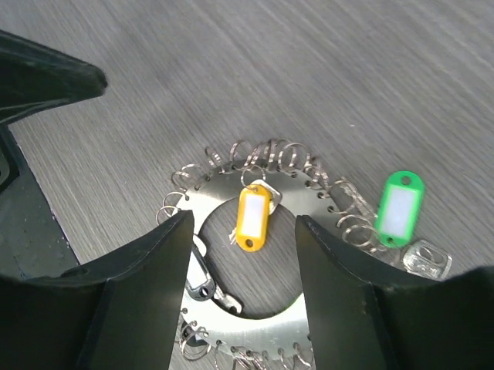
Hooking the green-tagged key near 399,208 and towing it rightward across the picture would take it which way, toward the centre or away from the centre?
away from the centre
If this photo were flipped horizontally, left to right, would the yellow-tagged key near 253,217 be on the right or left side of the green-tagged key near 399,208?
right
